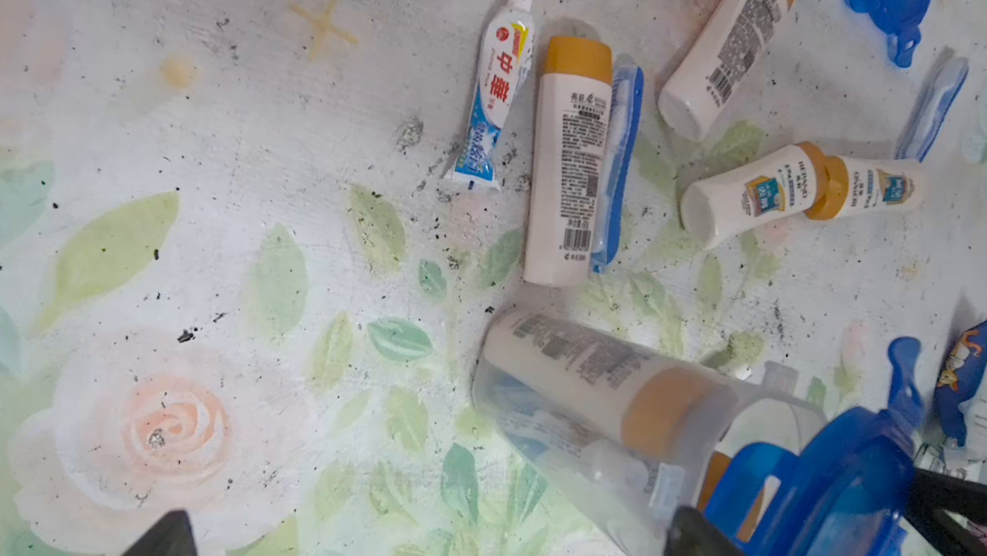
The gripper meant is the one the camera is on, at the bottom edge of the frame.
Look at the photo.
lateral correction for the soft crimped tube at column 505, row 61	Right
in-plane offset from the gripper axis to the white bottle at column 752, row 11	Right: 18.4 cm, up: 5.5 cm
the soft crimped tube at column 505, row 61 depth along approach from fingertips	20.9 cm
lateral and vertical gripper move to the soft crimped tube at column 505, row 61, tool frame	Right: 3.3 cm, up: 4.0 cm
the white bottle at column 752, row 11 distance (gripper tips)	33.5 cm
